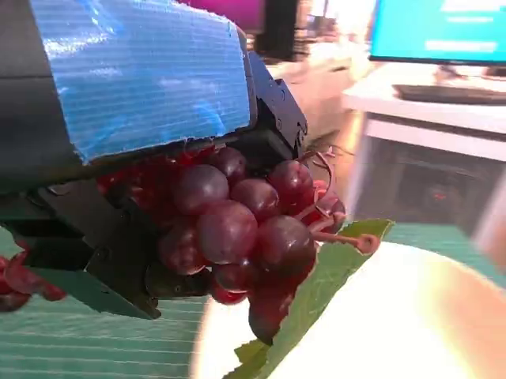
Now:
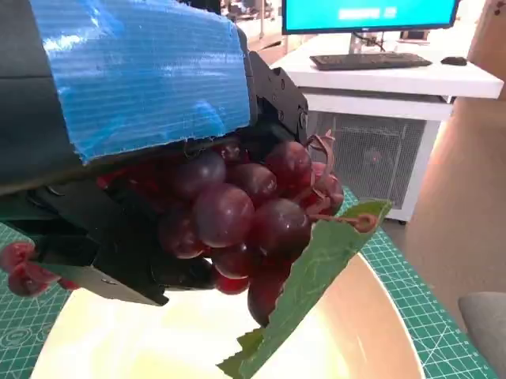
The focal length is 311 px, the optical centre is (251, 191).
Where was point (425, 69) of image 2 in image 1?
out of view
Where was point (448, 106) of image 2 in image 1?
out of view
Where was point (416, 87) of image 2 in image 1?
[502, 127]
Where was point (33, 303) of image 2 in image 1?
hidden
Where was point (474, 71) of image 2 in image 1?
out of view
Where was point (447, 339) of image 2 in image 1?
out of view
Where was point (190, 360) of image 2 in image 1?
out of view
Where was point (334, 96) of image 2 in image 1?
[408, 126]
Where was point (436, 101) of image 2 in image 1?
out of view
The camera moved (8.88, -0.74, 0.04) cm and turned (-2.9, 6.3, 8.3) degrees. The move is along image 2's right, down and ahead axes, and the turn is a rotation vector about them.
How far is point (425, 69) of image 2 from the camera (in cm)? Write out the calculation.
Same point in image 1: out of view, so can't triangulate
Depth by eye ≈ 115.5 cm
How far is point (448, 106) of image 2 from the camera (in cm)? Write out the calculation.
Same point in image 1: out of view, so can't triangulate
Depth by eye ≈ 105.6 cm
